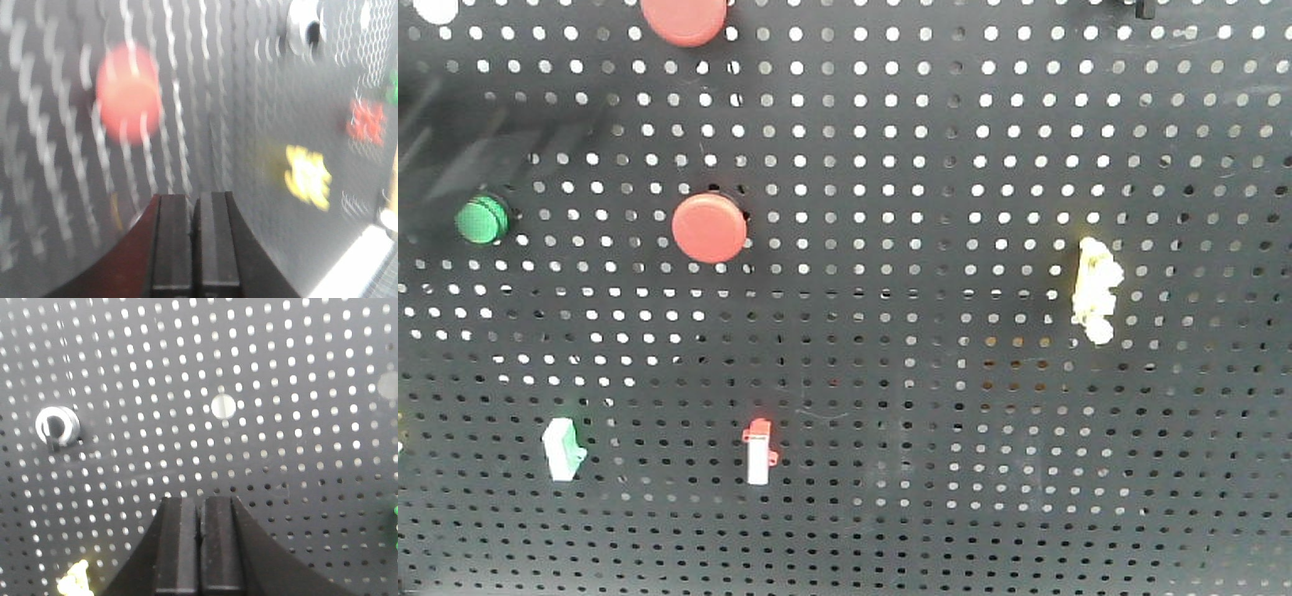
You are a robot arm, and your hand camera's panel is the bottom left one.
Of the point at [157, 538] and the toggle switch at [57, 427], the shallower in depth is the point at [157, 538].
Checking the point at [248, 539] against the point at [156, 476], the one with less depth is the point at [248, 539].
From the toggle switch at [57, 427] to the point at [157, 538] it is 25 cm.
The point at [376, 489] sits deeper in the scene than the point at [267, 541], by 20 cm.
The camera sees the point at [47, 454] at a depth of 31 cm.
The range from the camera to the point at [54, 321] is 30 cm.
